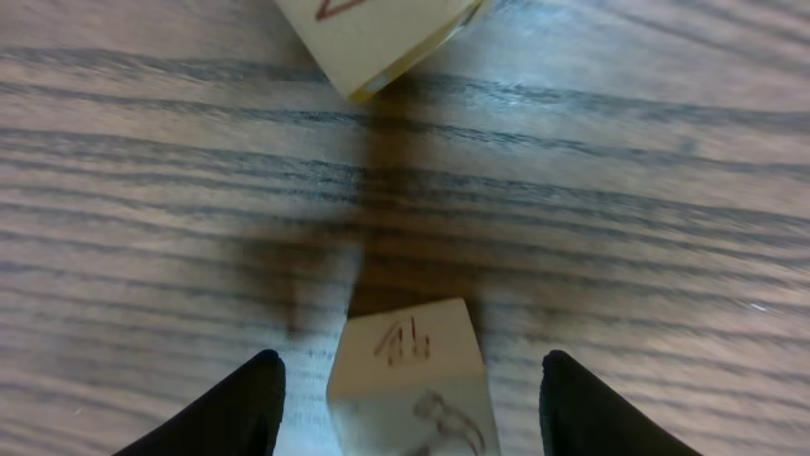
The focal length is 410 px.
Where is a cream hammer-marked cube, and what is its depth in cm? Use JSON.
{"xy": [409, 403], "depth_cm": 7.6}
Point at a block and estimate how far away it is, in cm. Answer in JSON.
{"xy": [370, 37], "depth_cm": 5.9}
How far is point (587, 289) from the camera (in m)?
0.10
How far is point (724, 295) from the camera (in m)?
0.10
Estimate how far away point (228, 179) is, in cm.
9.5
